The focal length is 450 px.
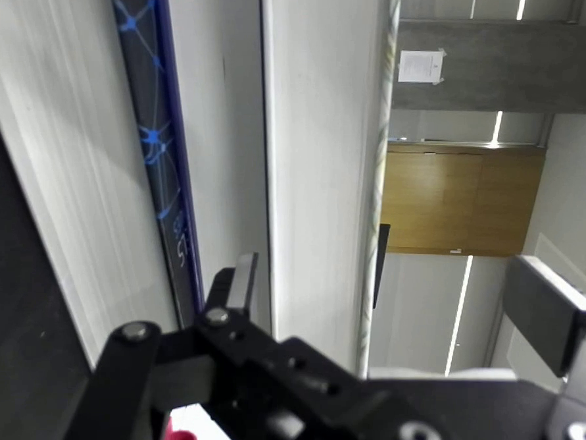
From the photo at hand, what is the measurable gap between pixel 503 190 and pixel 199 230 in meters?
4.26

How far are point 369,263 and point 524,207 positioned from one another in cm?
439.4

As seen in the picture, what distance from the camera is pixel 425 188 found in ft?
13.14

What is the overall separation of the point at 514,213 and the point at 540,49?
4.854 feet

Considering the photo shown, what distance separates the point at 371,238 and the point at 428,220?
13.617ft

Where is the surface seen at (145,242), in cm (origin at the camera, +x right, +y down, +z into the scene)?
(-5.4, 0.8, 16.5)

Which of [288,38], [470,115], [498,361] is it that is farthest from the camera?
[498,361]

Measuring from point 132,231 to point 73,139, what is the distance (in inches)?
1.46

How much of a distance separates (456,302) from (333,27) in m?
4.97

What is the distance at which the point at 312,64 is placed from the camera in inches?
5.17

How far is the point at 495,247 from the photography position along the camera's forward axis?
421.3cm

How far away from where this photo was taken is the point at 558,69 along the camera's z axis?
3.19 meters

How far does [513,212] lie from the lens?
4.07 meters

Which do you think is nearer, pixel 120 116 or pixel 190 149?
pixel 120 116

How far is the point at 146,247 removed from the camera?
0.17 meters

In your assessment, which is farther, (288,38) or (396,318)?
(396,318)

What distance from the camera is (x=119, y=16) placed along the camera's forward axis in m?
0.12

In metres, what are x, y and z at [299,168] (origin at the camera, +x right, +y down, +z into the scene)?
(0.002, -0.017, 0.147)

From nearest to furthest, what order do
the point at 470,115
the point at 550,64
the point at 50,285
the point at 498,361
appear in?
1. the point at 50,285
2. the point at 550,64
3. the point at 470,115
4. the point at 498,361

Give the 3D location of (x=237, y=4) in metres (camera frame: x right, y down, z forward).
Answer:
(-0.019, -0.072, 0.150)

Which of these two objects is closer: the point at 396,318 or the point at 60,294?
the point at 60,294

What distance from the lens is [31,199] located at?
15.5cm

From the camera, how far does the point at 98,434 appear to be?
0.08 meters
